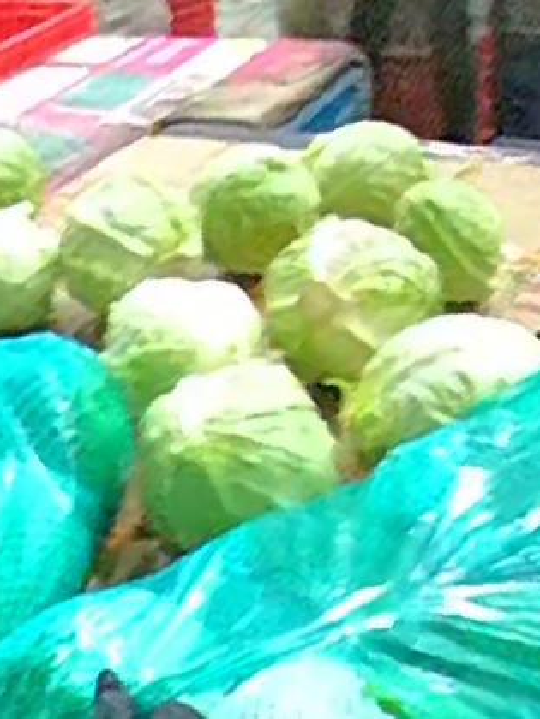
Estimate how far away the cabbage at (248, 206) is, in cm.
131.6
